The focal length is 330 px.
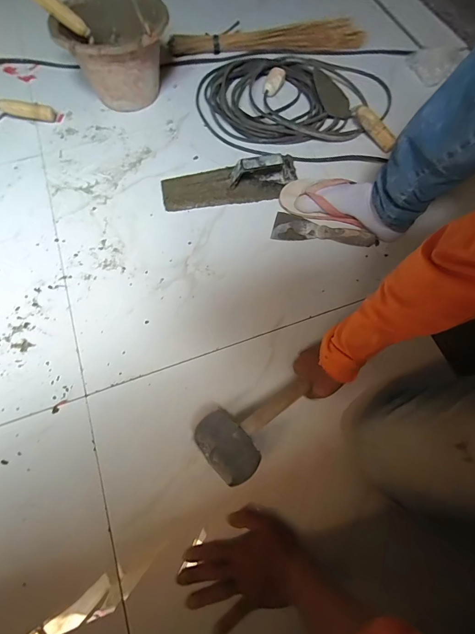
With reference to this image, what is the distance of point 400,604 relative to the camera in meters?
0.430

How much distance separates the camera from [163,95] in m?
0.881

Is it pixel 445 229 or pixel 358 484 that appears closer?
pixel 445 229

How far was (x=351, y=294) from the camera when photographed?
635mm

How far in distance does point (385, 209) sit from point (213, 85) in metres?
0.611

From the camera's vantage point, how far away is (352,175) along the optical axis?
78.5cm

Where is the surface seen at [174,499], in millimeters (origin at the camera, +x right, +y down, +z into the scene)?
(-94, 276, 493)

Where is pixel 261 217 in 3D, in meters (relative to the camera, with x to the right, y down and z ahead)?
(0.052, -0.214, 0.709)

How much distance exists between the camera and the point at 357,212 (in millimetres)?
656

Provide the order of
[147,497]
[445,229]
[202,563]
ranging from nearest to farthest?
[445,229]
[202,563]
[147,497]

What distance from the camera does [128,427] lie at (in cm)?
52.8

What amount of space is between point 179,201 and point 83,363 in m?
0.387

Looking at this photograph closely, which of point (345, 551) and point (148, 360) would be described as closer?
point (345, 551)

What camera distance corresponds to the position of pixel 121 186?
74.9cm

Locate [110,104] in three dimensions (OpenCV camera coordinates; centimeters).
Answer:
(-33.0, -55.0, 85.4)

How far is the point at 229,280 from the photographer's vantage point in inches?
25.23

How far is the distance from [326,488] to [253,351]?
0.798ft

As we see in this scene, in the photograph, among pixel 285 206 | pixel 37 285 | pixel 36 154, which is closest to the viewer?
pixel 37 285

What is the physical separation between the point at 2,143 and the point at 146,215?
1.468 ft

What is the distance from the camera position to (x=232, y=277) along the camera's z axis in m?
0.643

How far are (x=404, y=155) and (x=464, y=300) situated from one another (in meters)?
0.315

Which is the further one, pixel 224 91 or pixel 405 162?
pixel 224 91

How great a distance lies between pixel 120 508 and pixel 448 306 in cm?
50.8
